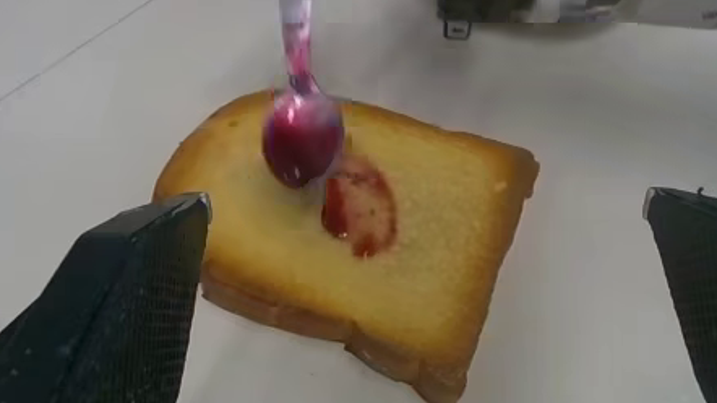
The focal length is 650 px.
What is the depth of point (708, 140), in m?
0.305
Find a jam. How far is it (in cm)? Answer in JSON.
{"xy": [357, 216], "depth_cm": 23.2}
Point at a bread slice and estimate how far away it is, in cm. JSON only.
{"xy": [404, 298], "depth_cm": 21.0}
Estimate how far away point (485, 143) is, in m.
0.263
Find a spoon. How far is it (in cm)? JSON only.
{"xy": [304, 132], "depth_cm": 22.5}
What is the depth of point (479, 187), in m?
0.246
